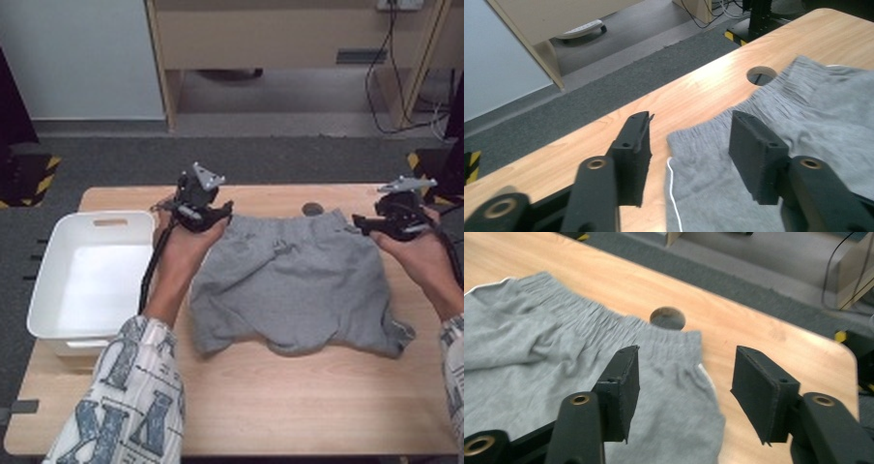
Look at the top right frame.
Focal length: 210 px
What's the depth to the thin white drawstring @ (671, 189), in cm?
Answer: 23.9 centimeters.
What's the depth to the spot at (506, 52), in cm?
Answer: 111.0 centimeters.
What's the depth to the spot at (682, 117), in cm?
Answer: 32.7 centimeters.
